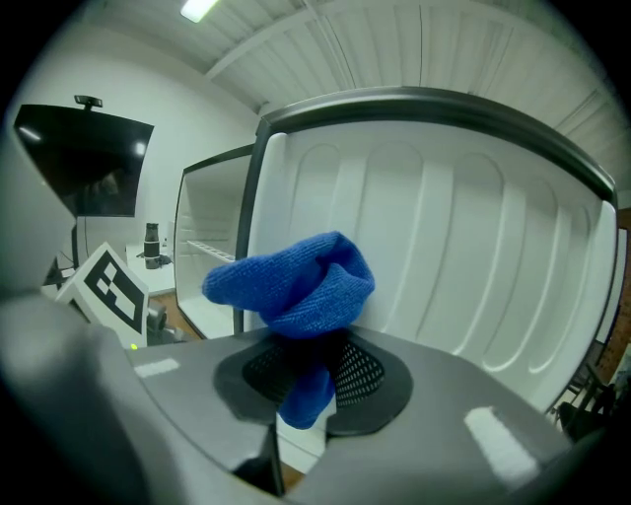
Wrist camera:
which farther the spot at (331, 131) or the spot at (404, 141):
The spot at (331, 131).
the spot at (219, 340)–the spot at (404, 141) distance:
16.7 cm.
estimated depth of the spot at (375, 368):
5.6 cm.
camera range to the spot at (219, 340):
6.1 cm.
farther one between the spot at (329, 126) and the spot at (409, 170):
The spot at (329, 126).
